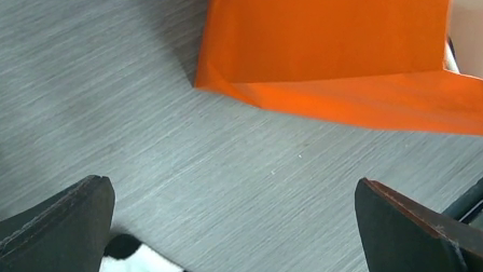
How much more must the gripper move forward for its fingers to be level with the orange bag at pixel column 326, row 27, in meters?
0.085m

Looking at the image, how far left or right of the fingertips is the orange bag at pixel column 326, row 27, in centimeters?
Right: 4.4cm

